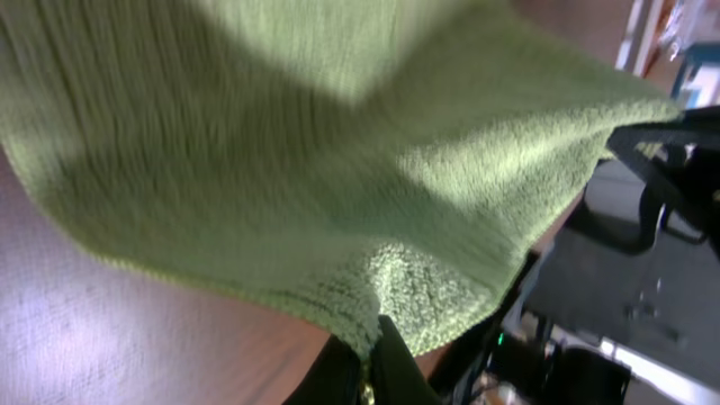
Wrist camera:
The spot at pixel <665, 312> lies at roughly 107.2 inches from the camera.
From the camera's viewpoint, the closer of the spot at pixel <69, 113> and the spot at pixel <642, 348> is the spot at pixel <69, 113>.
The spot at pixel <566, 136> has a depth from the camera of 7.6 inches.
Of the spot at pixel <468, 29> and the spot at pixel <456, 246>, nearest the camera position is the spot at pixel <456, 246>.
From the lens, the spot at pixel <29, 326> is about 4.5 inches away.
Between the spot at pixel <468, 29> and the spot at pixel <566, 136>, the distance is 3.4 inches.
